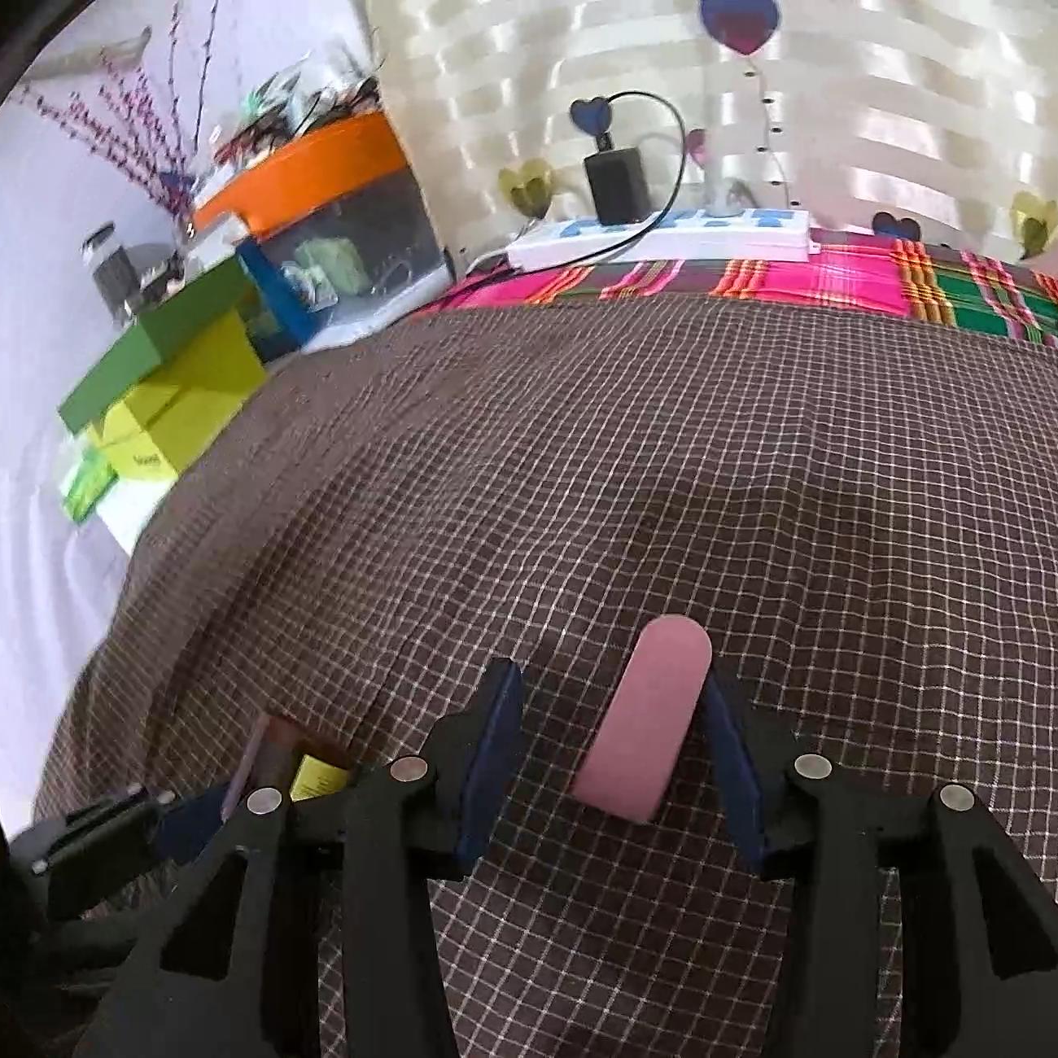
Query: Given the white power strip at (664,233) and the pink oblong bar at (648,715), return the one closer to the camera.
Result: pink oblong bar
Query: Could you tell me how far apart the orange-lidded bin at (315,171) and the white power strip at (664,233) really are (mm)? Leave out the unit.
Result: 297
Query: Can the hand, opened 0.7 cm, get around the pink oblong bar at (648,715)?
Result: no
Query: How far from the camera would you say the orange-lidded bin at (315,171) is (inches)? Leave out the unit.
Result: 10.8
